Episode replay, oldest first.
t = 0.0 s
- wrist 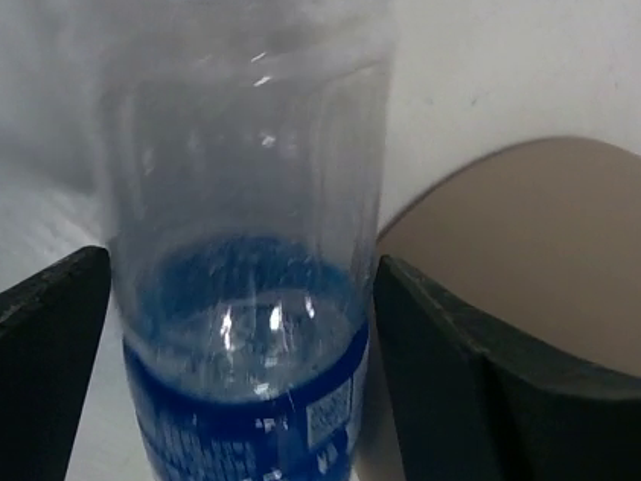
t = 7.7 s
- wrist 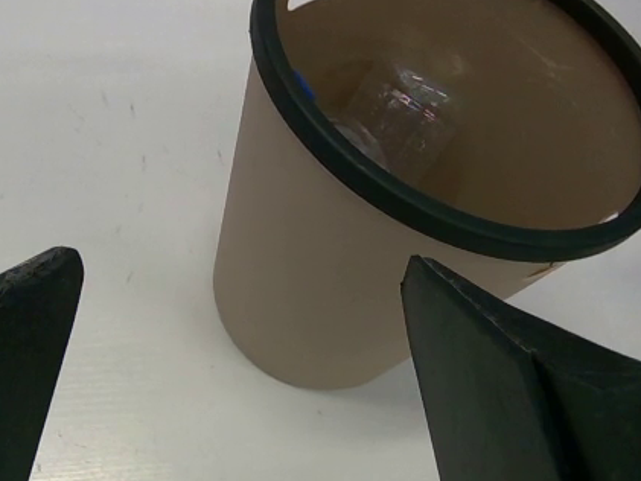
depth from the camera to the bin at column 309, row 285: 29.1 centimetres.
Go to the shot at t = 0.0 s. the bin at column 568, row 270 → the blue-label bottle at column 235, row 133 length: 9.6 centimetres.
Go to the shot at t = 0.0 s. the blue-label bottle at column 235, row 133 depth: 16.5 centimetres.
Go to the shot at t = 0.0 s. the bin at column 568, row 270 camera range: 16.3 centimetres.
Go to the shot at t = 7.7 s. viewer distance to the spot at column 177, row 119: 50.4 centimetres.
